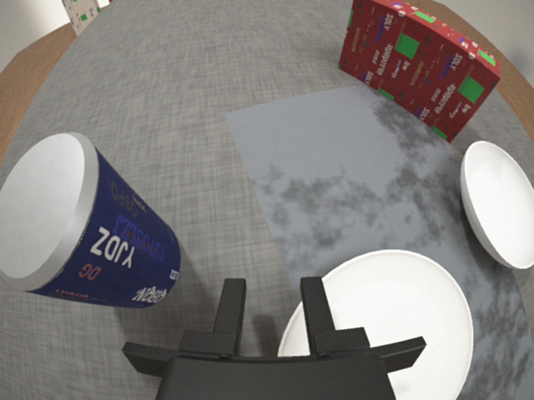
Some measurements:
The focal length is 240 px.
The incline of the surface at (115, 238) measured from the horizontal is 90 degrees.
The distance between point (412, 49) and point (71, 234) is 29.1cm.
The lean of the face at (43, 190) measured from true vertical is 90 degrees.
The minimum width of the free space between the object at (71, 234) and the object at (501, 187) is 23.1cm.
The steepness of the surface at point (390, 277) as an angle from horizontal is 21 degrees.
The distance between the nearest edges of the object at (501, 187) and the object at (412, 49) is 2.3cm.
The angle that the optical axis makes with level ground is 65 degrees.
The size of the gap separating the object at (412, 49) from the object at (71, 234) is 26.4cm.
